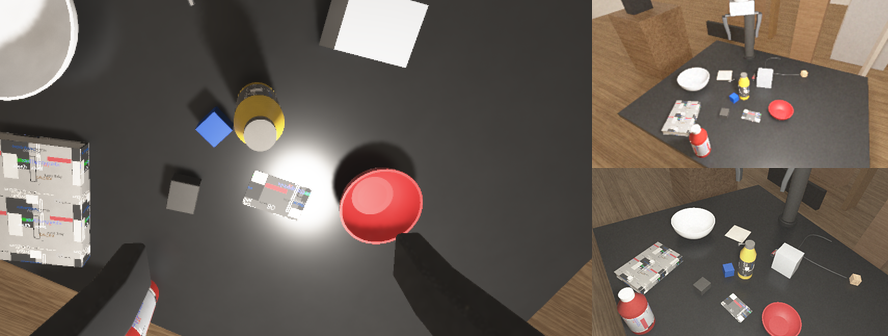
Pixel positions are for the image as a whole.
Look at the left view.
[INFO] foreground pick, the bowl at [381, 205] vs the bottle at [259, 116]: bottle
[INFO] depth to the block at [373, 24] (cm): 35
[INFO] measured depth of the spot at pixel [67, 201] (cm): 44
[INFO] Euclidean distance the bowl at [381, 205] to the block at [373, 24] (cm): 26
